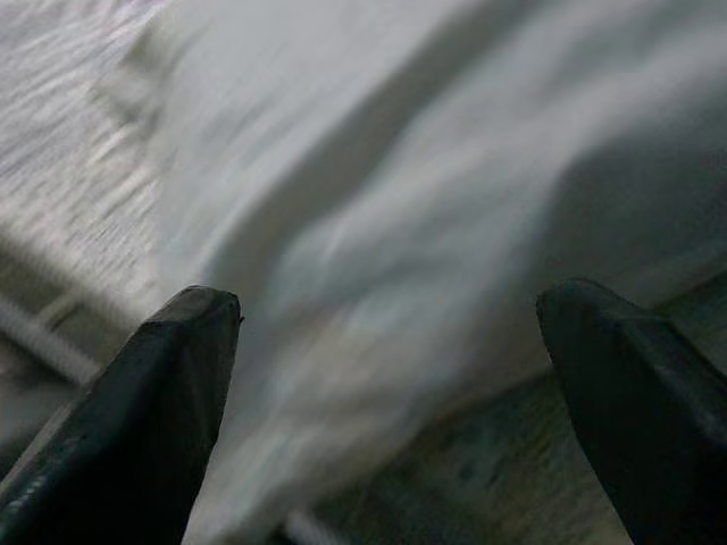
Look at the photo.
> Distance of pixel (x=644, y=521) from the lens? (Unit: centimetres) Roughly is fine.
It's about 7 centimetres away.
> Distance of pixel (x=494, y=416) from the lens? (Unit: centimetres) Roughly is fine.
The depth is 23 centimetres.
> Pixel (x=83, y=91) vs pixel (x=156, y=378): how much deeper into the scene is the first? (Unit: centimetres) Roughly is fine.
It's 38 centimetres deeper.
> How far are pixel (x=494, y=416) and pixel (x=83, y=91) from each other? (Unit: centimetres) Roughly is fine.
They're about 47 centimetres apart.
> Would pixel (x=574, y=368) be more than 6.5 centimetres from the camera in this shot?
Yes
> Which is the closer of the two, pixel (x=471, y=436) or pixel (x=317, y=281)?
It looks like pixel (x=317, y=281) is nearer.
